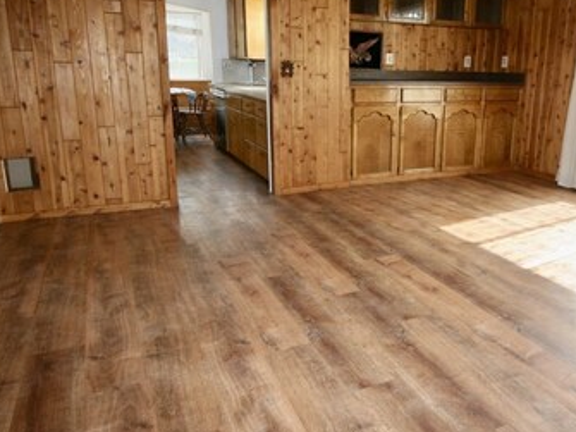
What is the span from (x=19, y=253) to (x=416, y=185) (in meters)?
3.73

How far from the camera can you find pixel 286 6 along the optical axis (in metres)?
4.91

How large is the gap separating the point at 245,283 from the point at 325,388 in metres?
1.18

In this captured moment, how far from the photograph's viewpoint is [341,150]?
17.9 ft

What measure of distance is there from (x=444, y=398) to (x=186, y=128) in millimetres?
7583

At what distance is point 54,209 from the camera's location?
4749 mm

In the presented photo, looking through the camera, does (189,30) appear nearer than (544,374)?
No

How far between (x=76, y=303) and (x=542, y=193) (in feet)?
14.5

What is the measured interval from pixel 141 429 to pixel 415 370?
1103 millimetres

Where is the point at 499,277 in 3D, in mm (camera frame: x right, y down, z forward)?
(1352, 396, 3061)

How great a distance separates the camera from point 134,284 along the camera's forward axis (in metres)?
3.27

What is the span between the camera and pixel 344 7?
513 centimetres

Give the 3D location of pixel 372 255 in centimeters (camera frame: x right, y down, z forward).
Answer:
(61, 28, 355)

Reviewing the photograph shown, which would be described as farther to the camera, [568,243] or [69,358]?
[568,243]

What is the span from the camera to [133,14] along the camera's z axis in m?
4.55

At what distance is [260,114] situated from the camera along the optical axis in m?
5.67

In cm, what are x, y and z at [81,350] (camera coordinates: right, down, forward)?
(-92, 62, 257)

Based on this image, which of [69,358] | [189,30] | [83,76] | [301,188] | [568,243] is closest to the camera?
[69,358]

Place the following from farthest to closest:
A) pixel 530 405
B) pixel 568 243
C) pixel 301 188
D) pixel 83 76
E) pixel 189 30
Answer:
pixel 189 30, pixel 301 188, pixel 83 76, pixel 568 243, pixel 530 405

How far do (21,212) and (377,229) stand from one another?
9.76 feet

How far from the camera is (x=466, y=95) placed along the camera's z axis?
576 cm

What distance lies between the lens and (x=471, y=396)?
78.4 inches

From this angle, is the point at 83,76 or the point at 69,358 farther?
the point at 83,76
